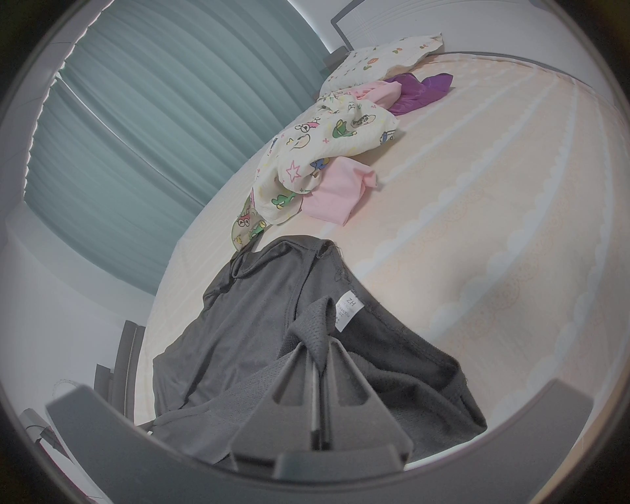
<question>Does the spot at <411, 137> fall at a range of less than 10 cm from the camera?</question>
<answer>no</answer>
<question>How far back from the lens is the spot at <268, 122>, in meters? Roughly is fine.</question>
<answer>1.14 m.</answer>
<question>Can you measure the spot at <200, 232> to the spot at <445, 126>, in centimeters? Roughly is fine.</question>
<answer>About 89 cm.</answer>
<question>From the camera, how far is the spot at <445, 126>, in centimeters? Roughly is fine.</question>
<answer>I'd estimate 18 cm.</answer>
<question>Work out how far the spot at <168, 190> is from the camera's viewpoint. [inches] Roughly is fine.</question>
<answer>46 in or so.</answer>
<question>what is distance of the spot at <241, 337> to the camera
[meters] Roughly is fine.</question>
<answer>0.18 m or so.</answer>
